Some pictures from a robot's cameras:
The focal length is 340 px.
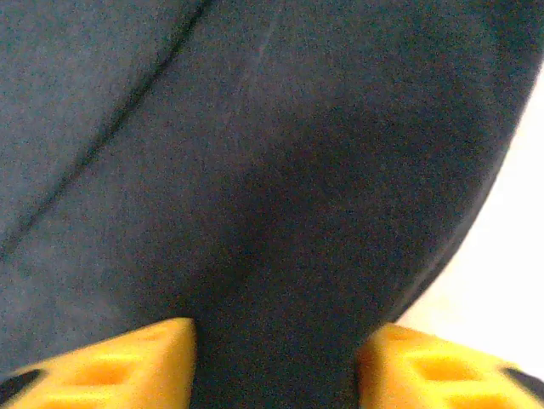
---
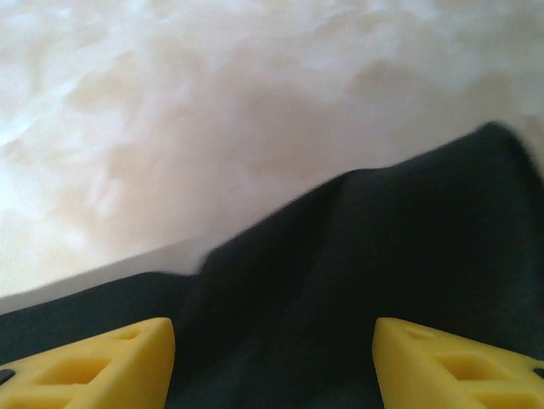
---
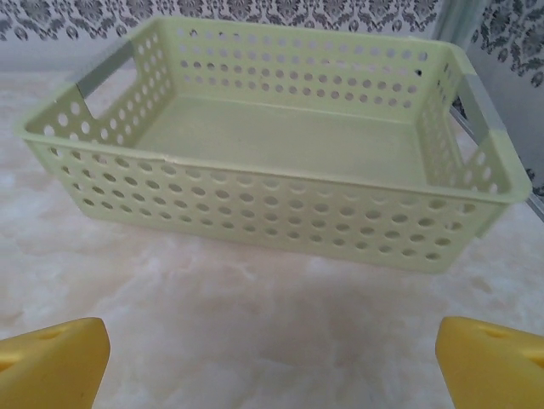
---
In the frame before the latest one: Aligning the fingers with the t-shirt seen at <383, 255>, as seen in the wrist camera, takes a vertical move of 1.2 centimetres up.
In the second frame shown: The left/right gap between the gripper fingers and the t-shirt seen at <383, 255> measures 3.5 centimetres to the right.
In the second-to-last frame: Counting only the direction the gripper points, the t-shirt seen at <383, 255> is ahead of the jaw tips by 2.2 centimetres.
